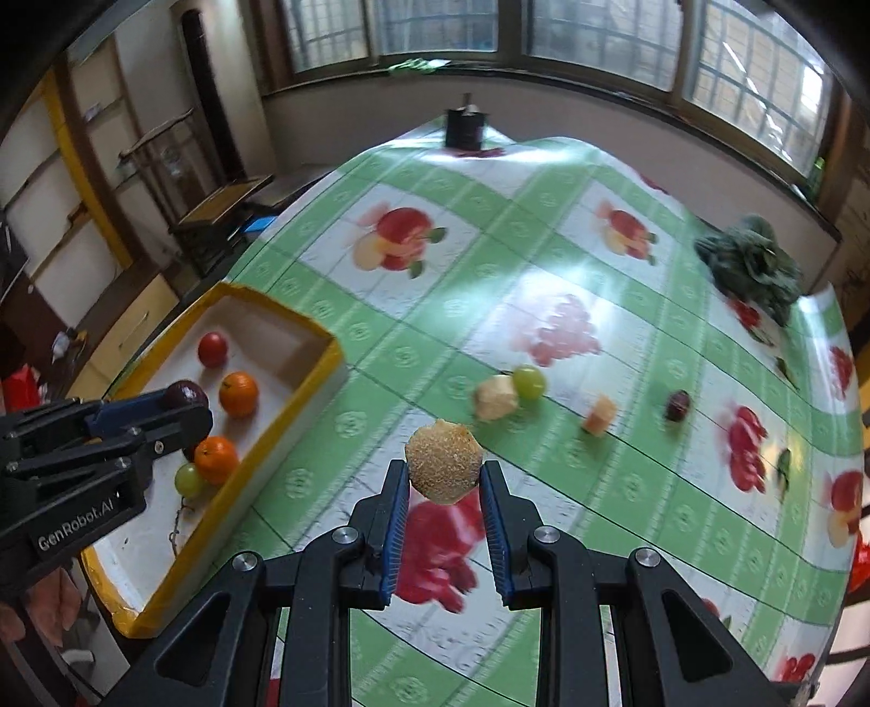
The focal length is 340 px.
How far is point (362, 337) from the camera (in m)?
0.282
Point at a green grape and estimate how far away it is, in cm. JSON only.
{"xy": [529, 382], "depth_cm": 22.9}
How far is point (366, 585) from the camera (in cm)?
6.6
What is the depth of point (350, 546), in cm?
7.4
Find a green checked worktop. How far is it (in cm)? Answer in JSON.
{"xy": [544, 256], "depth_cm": 32.2}
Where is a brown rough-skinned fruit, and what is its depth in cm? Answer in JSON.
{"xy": [445, 463], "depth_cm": 11.7}
